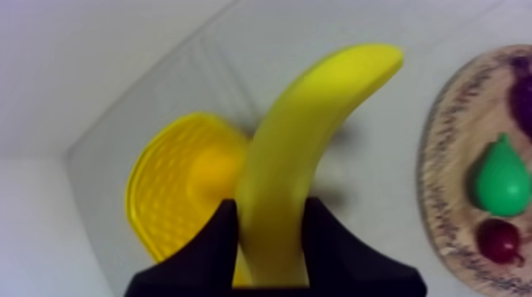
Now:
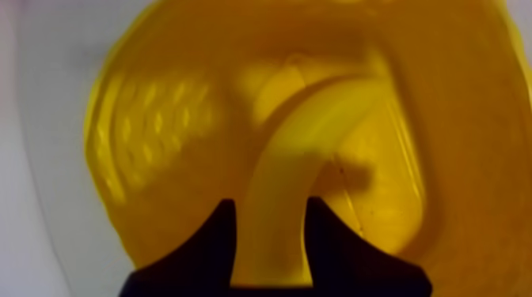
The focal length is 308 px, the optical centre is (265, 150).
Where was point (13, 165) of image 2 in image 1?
[84, 255]
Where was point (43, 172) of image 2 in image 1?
[106, 253]
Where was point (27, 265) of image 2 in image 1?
out of view
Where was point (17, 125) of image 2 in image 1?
[82, 229]
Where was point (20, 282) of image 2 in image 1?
out of view
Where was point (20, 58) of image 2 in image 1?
[76, 188]
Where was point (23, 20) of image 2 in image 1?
[72, 165]
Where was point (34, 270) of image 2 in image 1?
out of view
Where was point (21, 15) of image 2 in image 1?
[69, 162]
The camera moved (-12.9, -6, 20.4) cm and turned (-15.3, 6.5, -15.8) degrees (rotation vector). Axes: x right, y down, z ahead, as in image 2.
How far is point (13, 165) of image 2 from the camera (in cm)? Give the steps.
In image 1: (84, 255)
Lens distortion: too large to triangulate
Depth: about 30.6 cm
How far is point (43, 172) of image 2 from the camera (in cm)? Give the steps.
In image 1: (106, 253)
Lens distortion: too large to triangulate
Depth: about 28.8 cm
